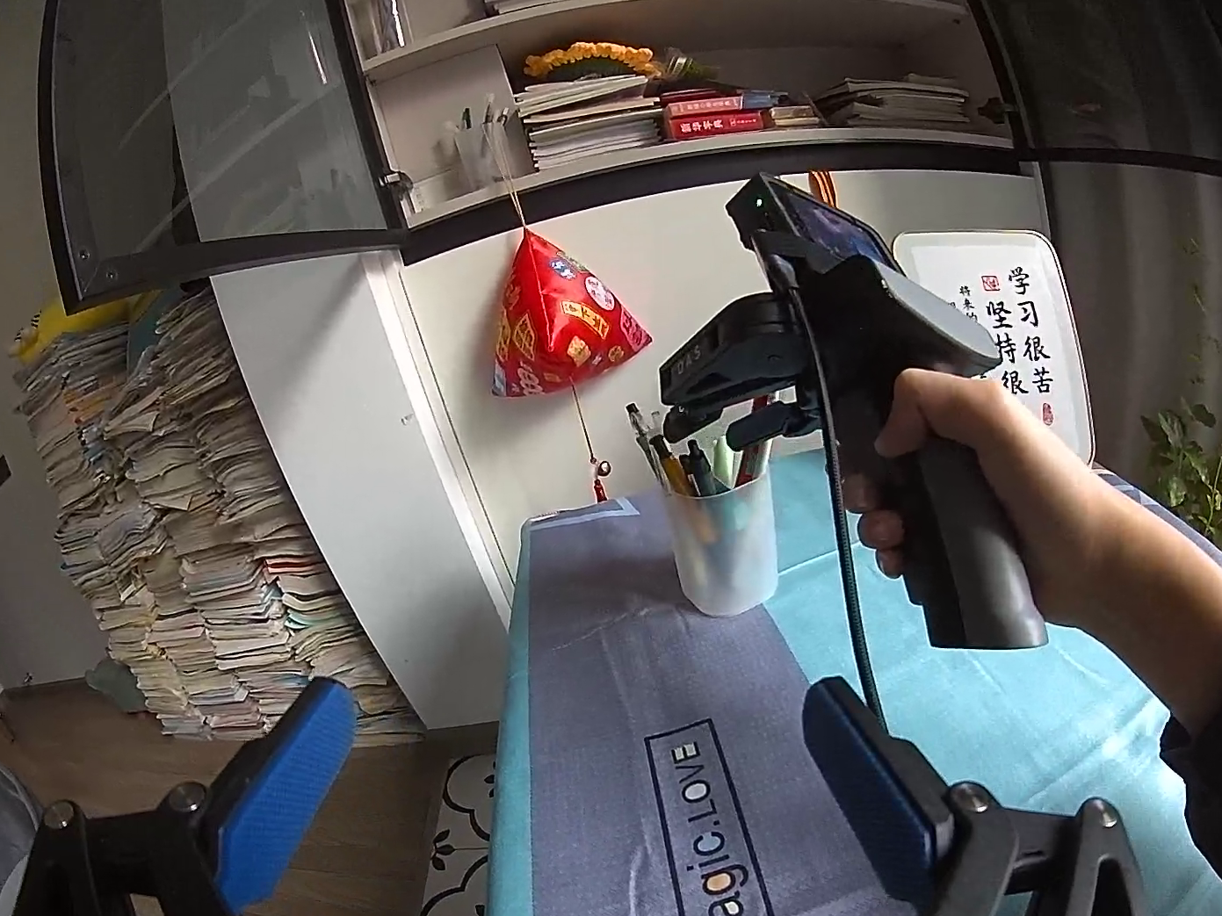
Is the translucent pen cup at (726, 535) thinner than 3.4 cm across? No
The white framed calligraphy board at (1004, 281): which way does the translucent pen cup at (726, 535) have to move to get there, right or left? right
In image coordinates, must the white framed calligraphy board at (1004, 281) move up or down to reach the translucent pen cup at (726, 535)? down
